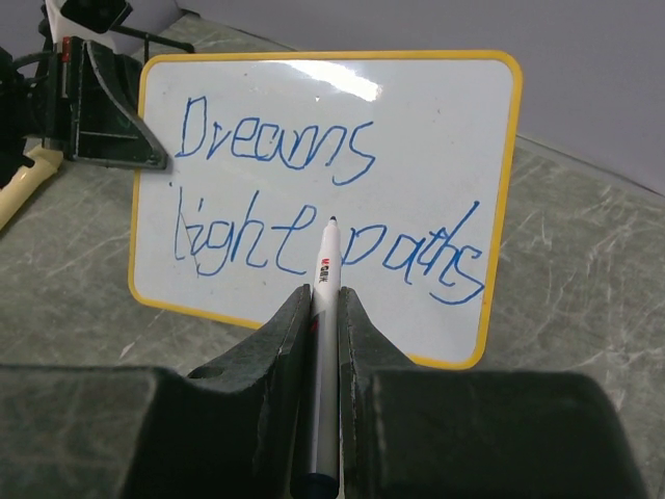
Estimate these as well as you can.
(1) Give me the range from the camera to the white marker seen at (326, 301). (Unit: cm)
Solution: The white marker seen at (326, 301) sits about 13.3 cm away.
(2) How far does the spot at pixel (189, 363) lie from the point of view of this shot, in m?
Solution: Looks like 0.528 m.
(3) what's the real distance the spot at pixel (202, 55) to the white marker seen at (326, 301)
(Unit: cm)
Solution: About 27.9 cm apart.
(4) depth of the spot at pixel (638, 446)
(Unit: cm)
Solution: The camera is 44.0 cm from the spot at pixel (638, 446).
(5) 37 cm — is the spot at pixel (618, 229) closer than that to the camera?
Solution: no
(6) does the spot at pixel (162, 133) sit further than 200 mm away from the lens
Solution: yes
